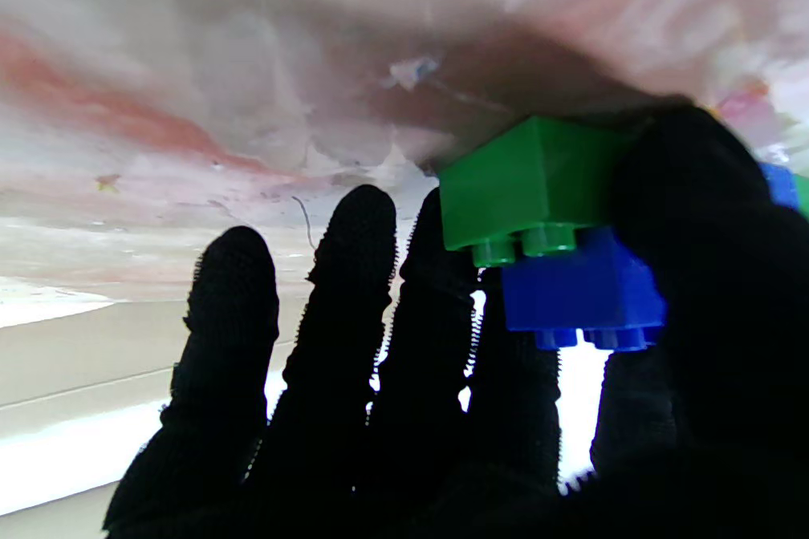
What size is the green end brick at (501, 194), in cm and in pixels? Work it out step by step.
Real span ≈ 3.4 cm
Edges: (442, 207), (610, 172)
Apparent span = sqrt((610 - 442)^2 + (207 - 172)^2) = 172 px
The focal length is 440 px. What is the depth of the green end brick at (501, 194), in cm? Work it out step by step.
Distance = focal length * real span / apparent span = 440 * 3.4 / 172 = 8.7 cm
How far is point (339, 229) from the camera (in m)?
0.103
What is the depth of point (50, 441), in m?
0.327
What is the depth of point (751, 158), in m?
0.069
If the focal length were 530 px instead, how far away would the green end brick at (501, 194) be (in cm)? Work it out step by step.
Distance = focal length * real span / apparent span = 530 * 3.4 / 172 = 10.5 cm
